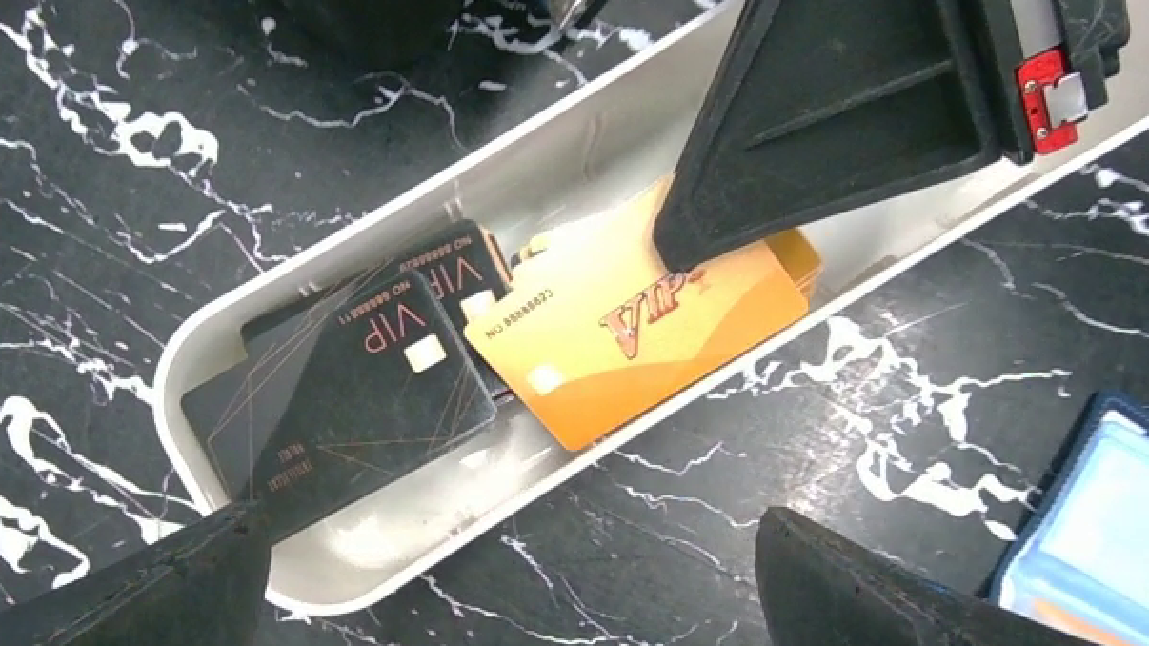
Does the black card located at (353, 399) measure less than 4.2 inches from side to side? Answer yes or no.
yes
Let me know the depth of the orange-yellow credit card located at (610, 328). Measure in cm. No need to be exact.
24 centimeters
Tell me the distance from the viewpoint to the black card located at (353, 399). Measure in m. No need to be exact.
0.26 meters
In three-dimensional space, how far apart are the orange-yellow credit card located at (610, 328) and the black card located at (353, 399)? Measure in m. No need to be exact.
0.08 meters
